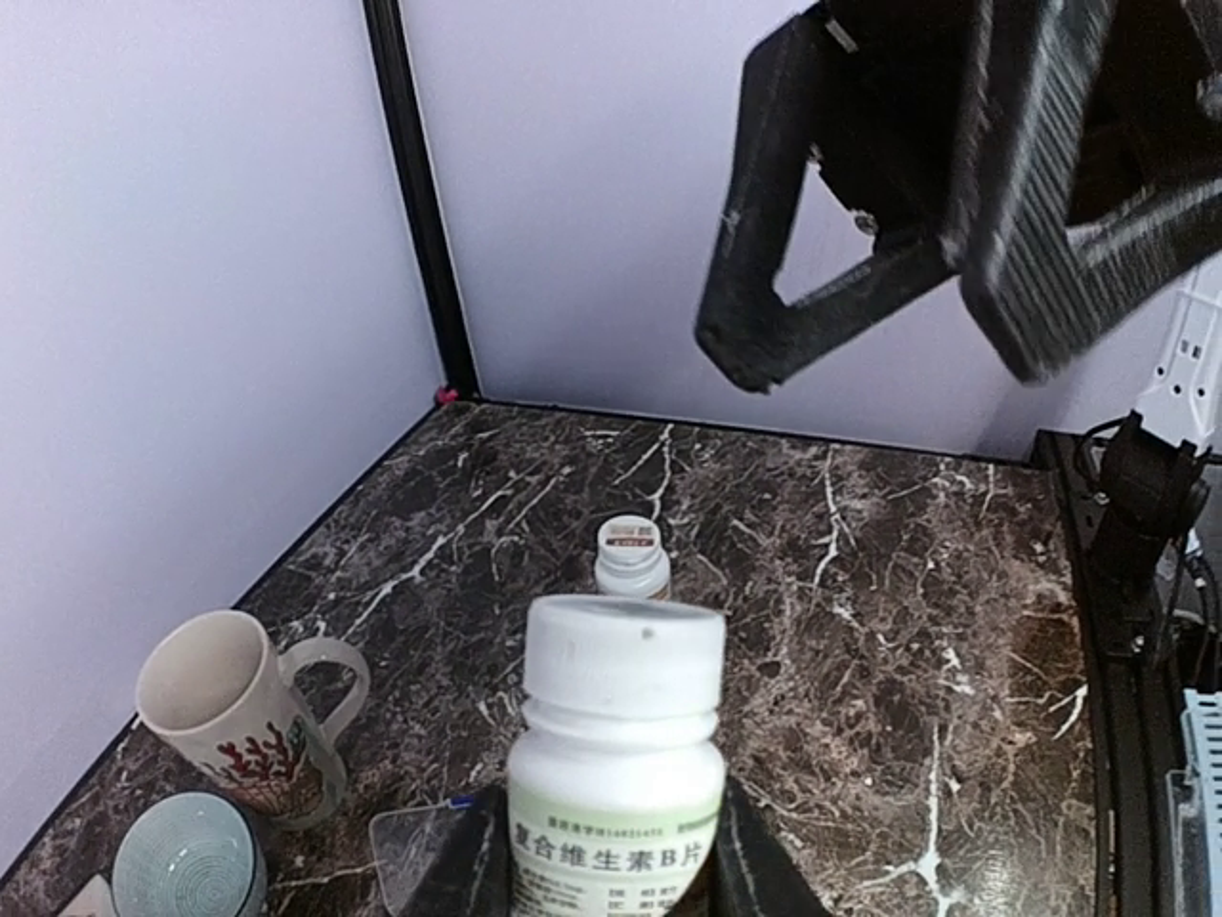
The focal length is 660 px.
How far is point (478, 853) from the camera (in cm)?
7.0
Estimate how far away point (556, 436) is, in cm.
71.9
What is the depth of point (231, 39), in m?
0.46
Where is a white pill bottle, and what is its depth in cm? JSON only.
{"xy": [617, 772], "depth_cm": 6.9}
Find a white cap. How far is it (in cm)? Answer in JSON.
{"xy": [608, 658], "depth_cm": 7.1}
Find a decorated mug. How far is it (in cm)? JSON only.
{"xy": [226, 669], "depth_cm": 35.4}
